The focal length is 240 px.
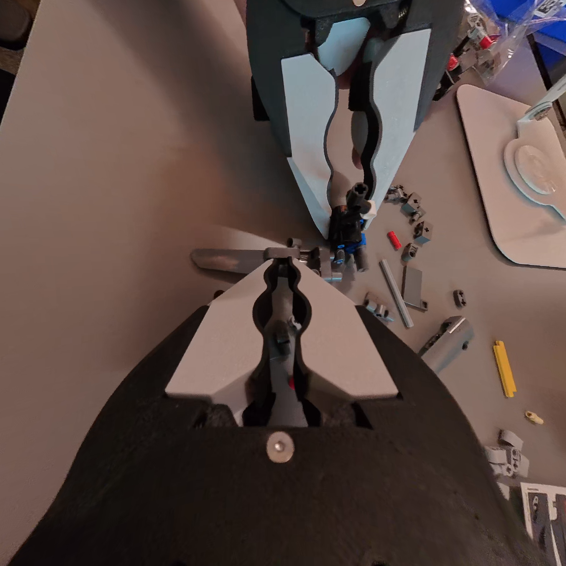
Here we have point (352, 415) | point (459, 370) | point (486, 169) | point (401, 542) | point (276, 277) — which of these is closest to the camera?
point (401, 542)

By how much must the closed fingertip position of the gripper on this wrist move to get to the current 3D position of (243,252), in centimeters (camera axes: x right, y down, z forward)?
(-2.6, -0.5, 0.3)

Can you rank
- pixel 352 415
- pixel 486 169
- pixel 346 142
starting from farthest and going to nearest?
pixel 486 169 → pixel 346 142 → pixel 352 415

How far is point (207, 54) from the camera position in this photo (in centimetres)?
19.4

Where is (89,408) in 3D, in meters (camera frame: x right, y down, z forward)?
(-0.097, 0.063, 0.119)

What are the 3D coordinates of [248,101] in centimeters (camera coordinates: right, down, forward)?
(-2.8, -14.8, 19.4)

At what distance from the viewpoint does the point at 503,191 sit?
0.254 metres

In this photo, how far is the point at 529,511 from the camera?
0.529 ft

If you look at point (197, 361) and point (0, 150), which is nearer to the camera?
point (197, 361)

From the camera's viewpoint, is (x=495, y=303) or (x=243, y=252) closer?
(x=243, y=252)

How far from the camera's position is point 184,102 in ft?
0.582

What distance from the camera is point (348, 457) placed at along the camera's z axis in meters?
0.048

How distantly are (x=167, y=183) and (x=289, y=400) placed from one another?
161 millimetres

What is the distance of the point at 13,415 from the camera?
0.111 metres

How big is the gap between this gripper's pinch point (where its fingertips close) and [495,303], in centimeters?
20.5

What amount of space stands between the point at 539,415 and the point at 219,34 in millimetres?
419

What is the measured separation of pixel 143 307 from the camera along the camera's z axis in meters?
0.137

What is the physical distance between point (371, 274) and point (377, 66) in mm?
124

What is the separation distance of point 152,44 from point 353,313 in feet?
0.819

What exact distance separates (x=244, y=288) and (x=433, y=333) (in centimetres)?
16.5

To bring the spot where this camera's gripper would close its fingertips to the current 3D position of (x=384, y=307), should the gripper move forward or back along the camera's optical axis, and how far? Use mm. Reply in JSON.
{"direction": "forward", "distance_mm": 21}

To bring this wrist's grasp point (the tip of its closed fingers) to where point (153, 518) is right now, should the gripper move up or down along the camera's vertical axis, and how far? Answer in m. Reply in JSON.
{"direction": "down", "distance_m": 0.055}

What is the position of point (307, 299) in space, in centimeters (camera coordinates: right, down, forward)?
(1.0, 0.7, 9.8)

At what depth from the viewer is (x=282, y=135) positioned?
0.126 metres

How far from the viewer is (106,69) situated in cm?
16.6

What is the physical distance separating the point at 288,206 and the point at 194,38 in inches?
6.35
